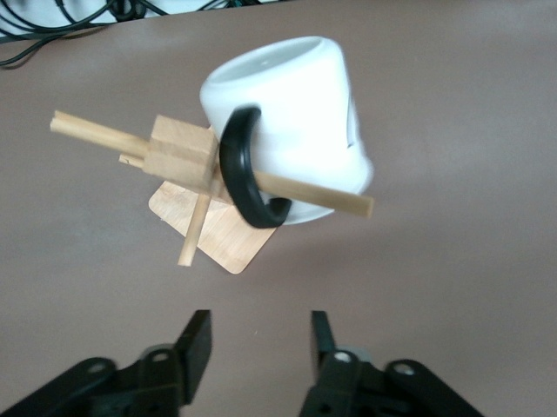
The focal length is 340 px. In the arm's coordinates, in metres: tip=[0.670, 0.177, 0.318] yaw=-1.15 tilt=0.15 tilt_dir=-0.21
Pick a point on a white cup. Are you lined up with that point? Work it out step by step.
White cup: at (306, 141)
Going straight down, the gripper lands at: (254, 264)
Error right in the picture ≈ 0.023 m
Error up in the picture ≈ 0.095 m
Picture right, in the arm's axes = (cos(yaw), sin(yaw)) = (cos(-1.15), sin(-1.15)) = (0.408, -0.913)
Picture up, in the arm's axes = (-sin(yaw), cos(yaw)) = (0.913, 0.408)
Move = error right × picture right + error up × picture up = 0.023 × (0.408, -0.913) + 0.095 × (0.913, 0.408) = (0.096, 0.018) m
Goal = tip + move = (0.670, 0.177) + (0.096, 0.018) = (0.766, 0.195) m
Length of the move = √(0.096² + 0.018²) = 0.098 m
Lined up (within 0.02 m)? 0.098 ≥ 0.02, so no
